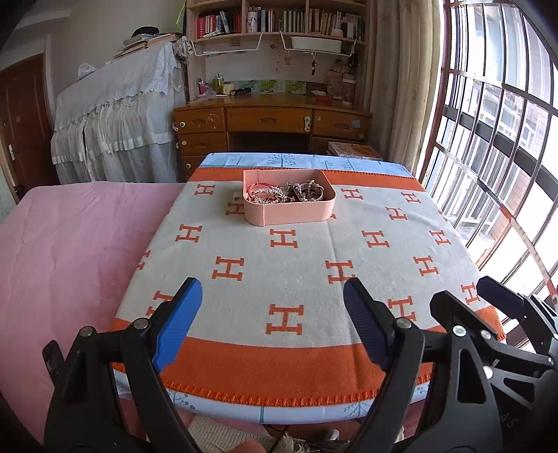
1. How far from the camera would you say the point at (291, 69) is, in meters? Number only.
1.334
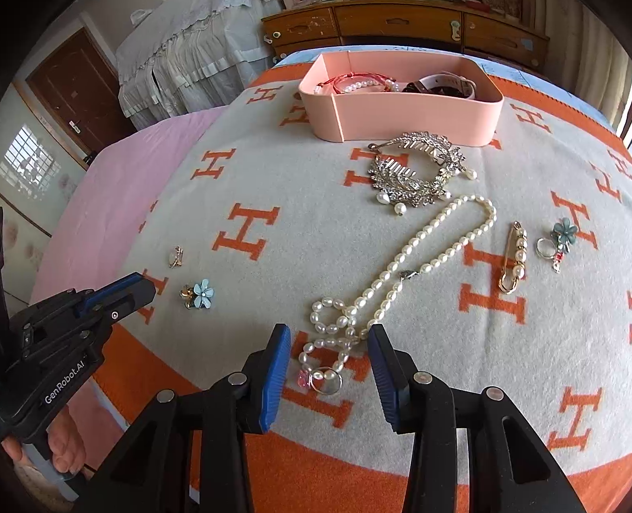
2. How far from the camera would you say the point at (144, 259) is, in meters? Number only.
0.207
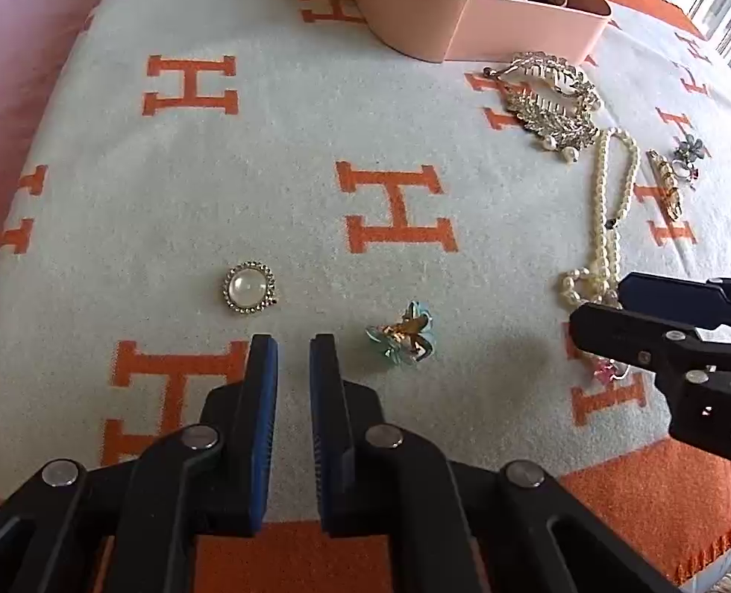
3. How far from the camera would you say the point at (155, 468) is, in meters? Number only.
0.071
